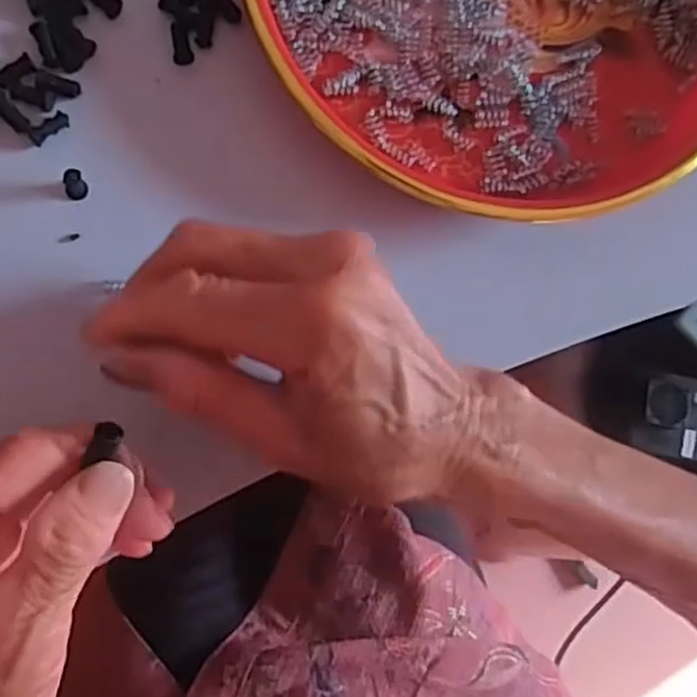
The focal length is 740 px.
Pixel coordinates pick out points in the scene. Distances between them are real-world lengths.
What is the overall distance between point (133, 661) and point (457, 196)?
0.302 metres

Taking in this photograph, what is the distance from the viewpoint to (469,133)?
0.313 m

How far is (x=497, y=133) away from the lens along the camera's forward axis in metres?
0.313

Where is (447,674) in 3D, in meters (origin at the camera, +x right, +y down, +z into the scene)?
(0.054, 0.182, 0.418)

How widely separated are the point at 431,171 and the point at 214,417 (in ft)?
0.493

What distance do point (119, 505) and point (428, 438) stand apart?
0.095 meters

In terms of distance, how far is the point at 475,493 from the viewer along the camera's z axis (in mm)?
239

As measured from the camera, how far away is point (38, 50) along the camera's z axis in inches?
11.02

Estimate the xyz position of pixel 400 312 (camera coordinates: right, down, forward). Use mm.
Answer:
(15, -11, 219)

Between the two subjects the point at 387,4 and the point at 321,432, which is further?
the point at 387,4

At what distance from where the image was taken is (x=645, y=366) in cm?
77.1

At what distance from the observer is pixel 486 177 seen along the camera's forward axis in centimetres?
31.0

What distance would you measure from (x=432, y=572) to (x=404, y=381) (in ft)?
0.838

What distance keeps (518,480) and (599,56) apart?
193 mm

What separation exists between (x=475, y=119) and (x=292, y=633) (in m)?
0.298

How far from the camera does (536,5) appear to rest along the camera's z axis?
12.76 inches

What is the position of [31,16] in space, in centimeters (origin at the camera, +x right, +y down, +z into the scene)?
(-12.5, -13.1, 28.2)

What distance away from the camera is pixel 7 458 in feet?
0.681

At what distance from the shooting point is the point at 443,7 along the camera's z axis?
31.2 cm

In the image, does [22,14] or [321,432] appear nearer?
[321,432]
